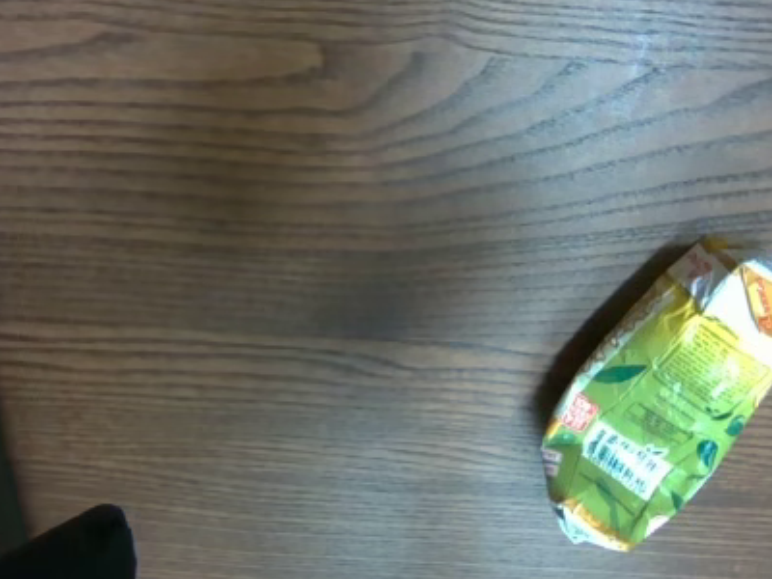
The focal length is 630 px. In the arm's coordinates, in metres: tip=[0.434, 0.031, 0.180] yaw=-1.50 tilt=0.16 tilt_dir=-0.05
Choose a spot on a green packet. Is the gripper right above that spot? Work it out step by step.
Green packet: pixel (674, 379)
Going straight down, the gripper lands at: (443, 270)
Offset right in the picture ≈ 0.090 m
Offset up in the picture ≈ -0.032 m
Picture right, in the arm's axes = (cos(yaw), sin(yaw)) = (cos(-1.50), sin(-1.50)) = (0.071, -0.997)
Picture up, in the arm's axes = (-sin(yaw), cos(yaw)) = (0.997, 0.071)
Move = offset right × picture right + offset up × picture up = 0.090 × (0.071, -0.997) + (-0.032) × (0.997, 0.071) = (-0.026, -0.092) m
Target = tip + move = (0.434, 0.031) + (-0.026, -0.092) = (0.408, -0.061) m
Length of the move = √((-0.026)² + (-0.092)²) = 0.096 m
Lined up (within 0.02 m)? 0.096 ≥ 0.02, so no
